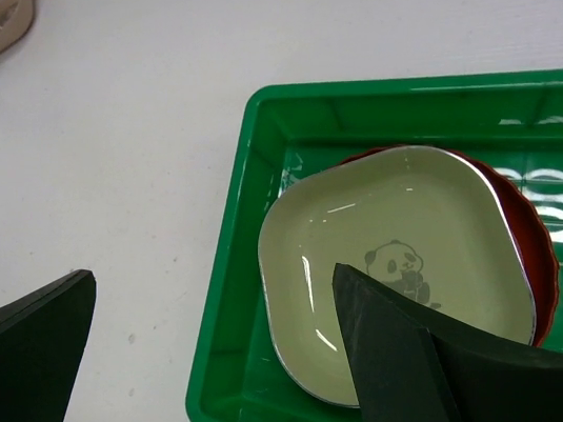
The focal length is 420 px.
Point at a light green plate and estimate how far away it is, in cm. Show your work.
Location: (409, 215)
Edge pixels: (268, 314), (508, 227)
Size in pixels = √((508 − 268)² + (314 − 227)²) = 255 px
True size ≈ 14.5 cm
Distance = focal length × true size / size in pixels = 420 × 14.5 / 255 = 23.9 cm
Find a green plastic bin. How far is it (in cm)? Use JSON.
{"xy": [503, 119], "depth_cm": 26.0}
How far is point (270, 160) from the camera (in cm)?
33.3
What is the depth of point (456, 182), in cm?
23.8
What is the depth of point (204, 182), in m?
0.387
